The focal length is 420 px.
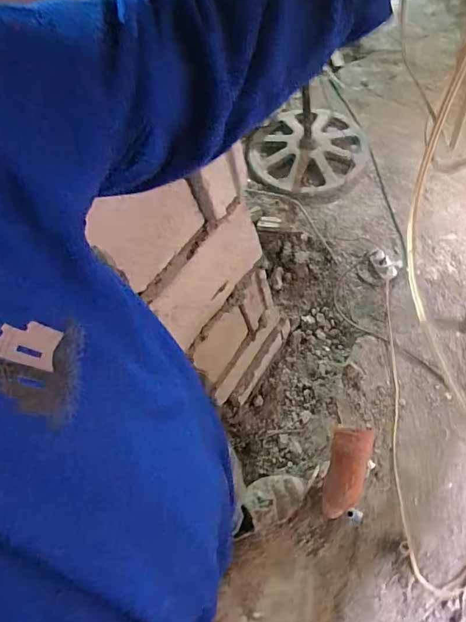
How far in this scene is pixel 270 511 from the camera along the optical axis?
1.183 meters

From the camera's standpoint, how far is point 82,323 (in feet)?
0.941

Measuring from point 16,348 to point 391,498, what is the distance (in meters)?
1.142

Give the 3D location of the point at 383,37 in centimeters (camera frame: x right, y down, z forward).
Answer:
(78.6, -141.4, 197.1)

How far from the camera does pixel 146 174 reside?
0.306 m

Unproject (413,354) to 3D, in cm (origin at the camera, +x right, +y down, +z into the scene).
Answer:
(58.2, 13.4, 125.0)

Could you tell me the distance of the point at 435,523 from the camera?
1053 millimetres

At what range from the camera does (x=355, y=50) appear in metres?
2.058

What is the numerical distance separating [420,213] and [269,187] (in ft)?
1.963

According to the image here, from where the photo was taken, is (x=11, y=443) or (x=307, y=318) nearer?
(x=11, y=443)

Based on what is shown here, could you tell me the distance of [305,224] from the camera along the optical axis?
5.092 feet

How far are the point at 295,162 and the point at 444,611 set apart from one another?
154.3cm

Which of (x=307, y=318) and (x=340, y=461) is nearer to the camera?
(x=340, y=461)

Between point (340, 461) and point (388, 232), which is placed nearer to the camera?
point (340, 461)

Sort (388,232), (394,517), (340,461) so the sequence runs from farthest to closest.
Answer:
1. (388,232)
2. (394,517)
3. (340,461)

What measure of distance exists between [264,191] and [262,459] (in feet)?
3.157

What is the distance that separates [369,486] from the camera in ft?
3.754

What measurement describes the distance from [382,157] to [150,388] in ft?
5.628

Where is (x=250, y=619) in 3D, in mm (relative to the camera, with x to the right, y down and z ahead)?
(71, 772, 1140)

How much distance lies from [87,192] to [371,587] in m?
1.223

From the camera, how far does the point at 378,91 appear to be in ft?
6.738

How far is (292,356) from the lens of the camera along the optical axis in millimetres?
1384

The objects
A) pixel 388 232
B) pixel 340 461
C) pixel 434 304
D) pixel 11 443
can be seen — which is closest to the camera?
pixel 11 443
